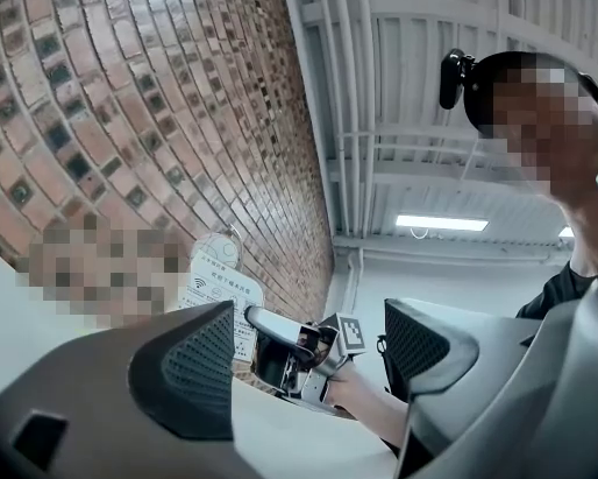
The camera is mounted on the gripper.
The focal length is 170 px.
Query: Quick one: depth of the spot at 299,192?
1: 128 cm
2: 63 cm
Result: 1
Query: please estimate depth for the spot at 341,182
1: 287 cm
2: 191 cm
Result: 2
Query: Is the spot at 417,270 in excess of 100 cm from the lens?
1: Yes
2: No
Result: 1
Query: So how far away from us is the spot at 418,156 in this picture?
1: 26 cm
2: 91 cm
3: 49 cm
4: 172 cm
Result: 4
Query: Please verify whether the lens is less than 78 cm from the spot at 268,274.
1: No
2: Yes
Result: 1
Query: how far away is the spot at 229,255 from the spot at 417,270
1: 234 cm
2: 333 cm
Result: 2
